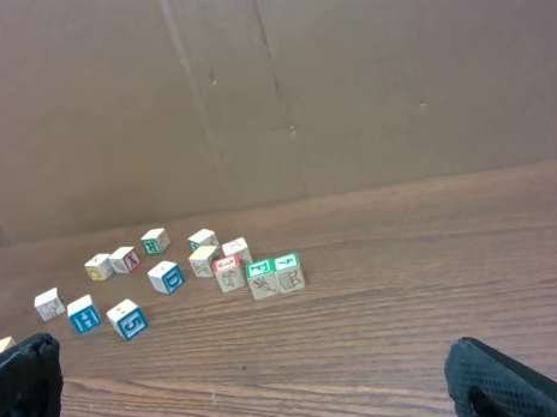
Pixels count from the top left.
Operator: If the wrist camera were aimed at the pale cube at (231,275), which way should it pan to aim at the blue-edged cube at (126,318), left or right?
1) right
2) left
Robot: 2
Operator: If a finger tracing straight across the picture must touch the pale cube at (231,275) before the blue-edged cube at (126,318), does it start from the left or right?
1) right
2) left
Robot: 1
